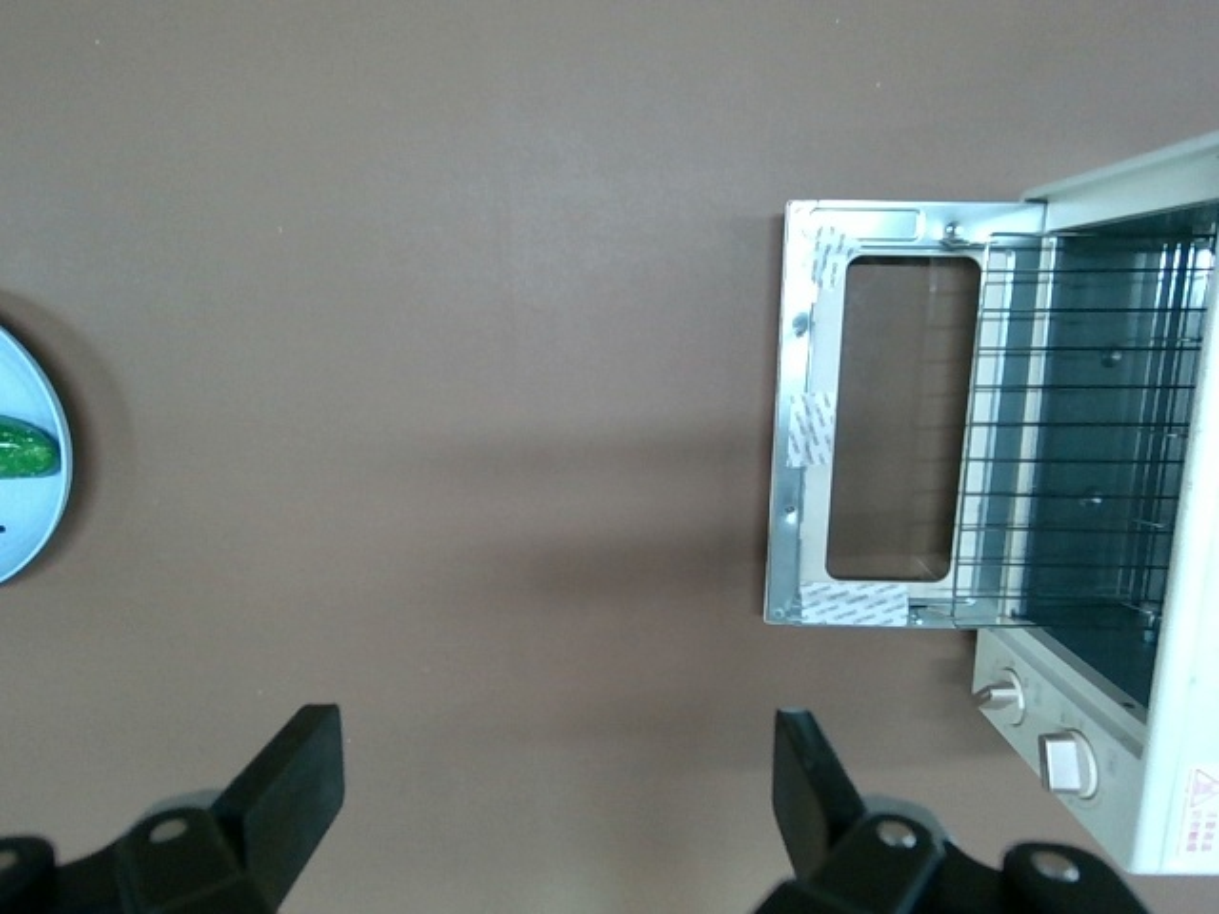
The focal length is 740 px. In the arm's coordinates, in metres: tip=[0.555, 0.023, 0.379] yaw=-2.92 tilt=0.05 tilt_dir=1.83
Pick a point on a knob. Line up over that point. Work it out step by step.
Knob: at (1069, 760)
Spot straight below the gripper: (605, 440)
Error right in the image ≈ 0.256 m
Error up in the image ≈ -0.163 m
Image right, in the arm's axes = (cos(yaw), sin(yaw)) = (cos(-2.92), sin(-2.92)) = (-0.976, -0.220)
Image up, in the arm's axes = (-sin(yaw), cos(yaw)) = (0.220, -0.976)
Move = error right × image right + error up × image up = 0.256 × (-0.976, -0.220) + (-0.163) × (0.220, -0.976) = (-0.286, 0.103) m
New position = tip + move = (0.555, 0.023) + (-0.286, 0.103) = (0.269, 0.126) m
Length of the move = √((-0.286)² + 0.103²) = 0.304 m
Lined up already (within 0.02 m)? 0.304 ≥ 0.02, so no
